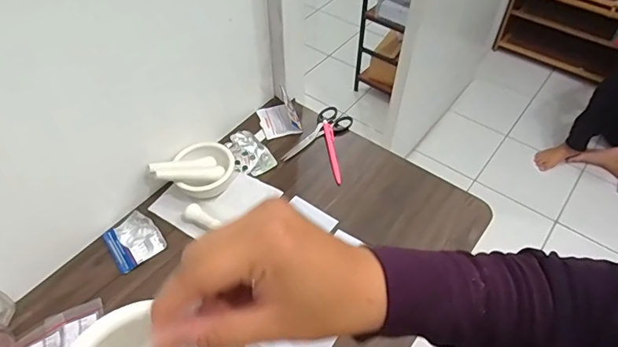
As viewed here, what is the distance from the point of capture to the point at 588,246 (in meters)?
1.539

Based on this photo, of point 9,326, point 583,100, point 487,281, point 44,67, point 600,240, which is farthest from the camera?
point 583,100

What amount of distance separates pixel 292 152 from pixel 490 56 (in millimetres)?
1773

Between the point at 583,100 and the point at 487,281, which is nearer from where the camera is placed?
the point at 487,281

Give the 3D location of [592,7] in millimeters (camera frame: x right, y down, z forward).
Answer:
(1169, -686, 1834)

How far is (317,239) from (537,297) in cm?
14.8

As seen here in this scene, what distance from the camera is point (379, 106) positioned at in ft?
6.506

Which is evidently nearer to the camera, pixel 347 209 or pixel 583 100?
pixel 347 209

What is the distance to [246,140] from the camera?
0.781 metres

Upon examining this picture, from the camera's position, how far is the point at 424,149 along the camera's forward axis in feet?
5.873

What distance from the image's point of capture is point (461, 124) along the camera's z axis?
6.115 feet

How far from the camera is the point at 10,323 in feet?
1.906

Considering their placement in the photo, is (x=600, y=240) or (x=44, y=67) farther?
(x=600, y=240)

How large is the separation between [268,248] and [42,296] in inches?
22.31

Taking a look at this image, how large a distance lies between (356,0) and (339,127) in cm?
166.5

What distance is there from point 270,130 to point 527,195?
4.055ft

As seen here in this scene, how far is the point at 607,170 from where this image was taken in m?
1.682

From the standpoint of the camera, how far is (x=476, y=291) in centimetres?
25.4

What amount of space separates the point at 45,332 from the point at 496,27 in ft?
7.182

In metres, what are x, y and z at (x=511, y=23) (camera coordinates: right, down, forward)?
(0.976, -0.722, 2.142)

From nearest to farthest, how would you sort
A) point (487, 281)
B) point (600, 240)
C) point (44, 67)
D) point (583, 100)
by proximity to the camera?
point (487, 281)
point (44, 67)
point (600, 240)
point (583, 100)

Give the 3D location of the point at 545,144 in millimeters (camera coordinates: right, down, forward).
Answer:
(1013, -126, 1906)

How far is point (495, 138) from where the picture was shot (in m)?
1.787
